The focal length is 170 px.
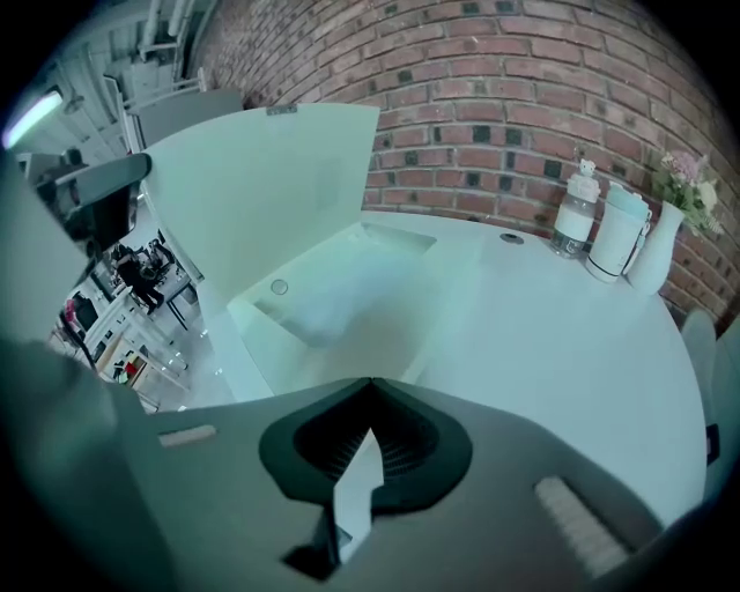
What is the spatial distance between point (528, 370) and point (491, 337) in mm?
55

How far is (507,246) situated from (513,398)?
0.310 metres

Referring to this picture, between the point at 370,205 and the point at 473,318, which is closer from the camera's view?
the point at 473,318

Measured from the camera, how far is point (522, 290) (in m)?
0.216

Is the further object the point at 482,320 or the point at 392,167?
the point at 392,167

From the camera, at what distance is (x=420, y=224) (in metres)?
0.445

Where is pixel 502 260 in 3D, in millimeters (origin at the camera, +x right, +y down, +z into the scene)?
(239, -58, 276)

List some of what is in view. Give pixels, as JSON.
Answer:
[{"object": "small round stud", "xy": [279, 287]}]

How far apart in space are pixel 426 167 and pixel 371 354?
1.681ft

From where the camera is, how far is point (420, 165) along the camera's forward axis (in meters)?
0.420

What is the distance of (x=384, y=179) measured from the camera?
50.7cm

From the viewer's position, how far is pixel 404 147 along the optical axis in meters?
0.408

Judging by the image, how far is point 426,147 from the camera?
37.8 centimetres

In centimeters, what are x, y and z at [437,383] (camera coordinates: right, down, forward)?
(6.2, 8.7, 15.0)

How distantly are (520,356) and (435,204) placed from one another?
463mm

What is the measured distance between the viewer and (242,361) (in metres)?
0.194

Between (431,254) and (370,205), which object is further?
(370,205)

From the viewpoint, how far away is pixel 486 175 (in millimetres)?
342
